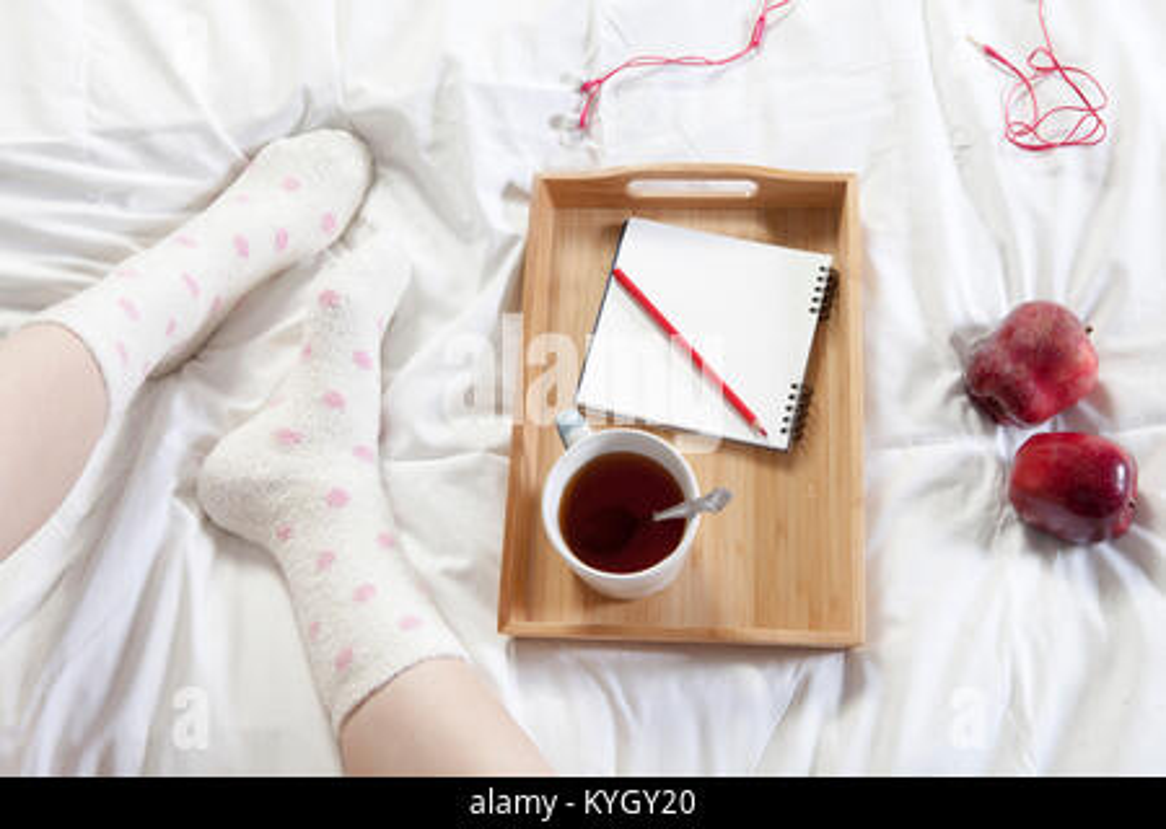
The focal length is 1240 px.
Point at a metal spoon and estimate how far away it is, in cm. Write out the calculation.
Pixel: (698, 506)
Opposite edges: (654, 519), (731, 496)
Size in the image = sqrt((731 - 654)^2 + (519 - 496)^2) = 80 px
Physical size ≈ 4.7 cm
Distance from the camera = focal length * physical size / size in the image = 1240 * 4.7 / 80 = 72.8 cm
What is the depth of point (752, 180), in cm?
87.4
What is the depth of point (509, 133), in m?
0.928
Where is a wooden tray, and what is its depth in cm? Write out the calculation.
Pixel: (778, 493)
Opposite edges: (674, 167), (726, 638)
Size in the image = sqrt((726 - 674)^2 + (638 - 167)^2) = 474 px
Physical size ≈ 31.4 cm
Distance from the camera = focal length * physical size / size in the image = 1240 * 31.4 / 474 = 82.1 cm
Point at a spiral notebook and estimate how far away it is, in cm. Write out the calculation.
Pixel: (716, 322)
Opposite edges: (589, 351), (822, 317)
Size in the image = sqrt((822 - 589)^2 + (351 - 317)^2) = 235 px
Physical size ≈ 16.3 cm
Distance from the camera = focal length * physical size / size in the image = 1240 * 16.3 / 235 = 86.0 cm
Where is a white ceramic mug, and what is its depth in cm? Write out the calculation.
Pixel: (584, 457)
Opposite edges: (573, 410), (649, 594)
Size in the image = sqrt((649 - 573)^2 + (594 - 410)^2) = 199 px
Physical size ≈ 12.1 cm
Distance from the camera = focal length * physical size / size in the image = 1240 * 12.1 / 199 = 75.4 cm
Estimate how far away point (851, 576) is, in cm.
78.9
